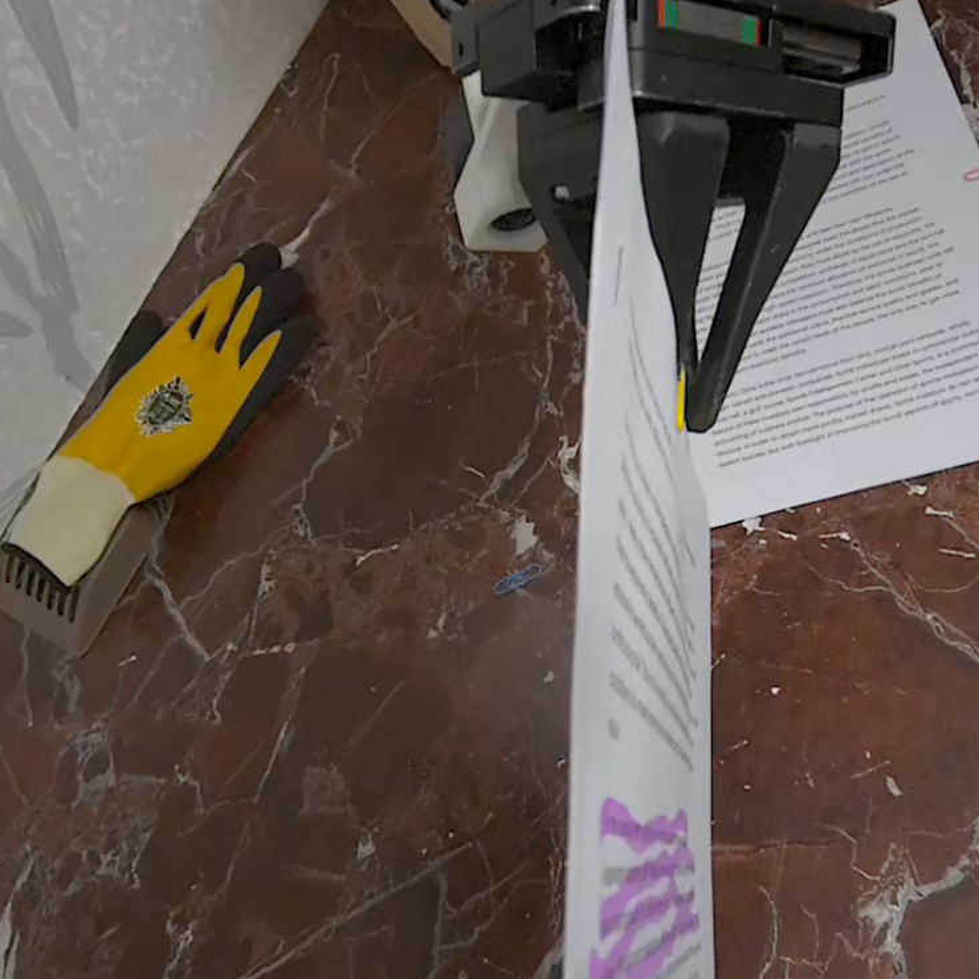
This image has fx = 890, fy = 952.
[request] Depth to the yellow glove at (x=182, y=404), please. Give it in cm. Roughly is fine. Write numbers in words.
[reply] fifty-eight centimetres
[request] The yellow glove at (x=182, y=404), length end to end? Give it in cm. Roughly is fine. Write numbers in words.
[reply] twenty-three centimetres
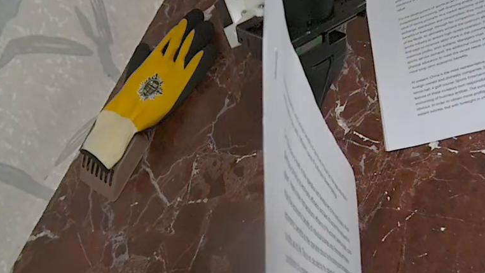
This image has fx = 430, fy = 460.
[request] Depth to the yellow glove at (x=177, y=63), please. Give it in cm. Roughly is fine. Write numbers in words.
[reply] fifty-nine centimetres
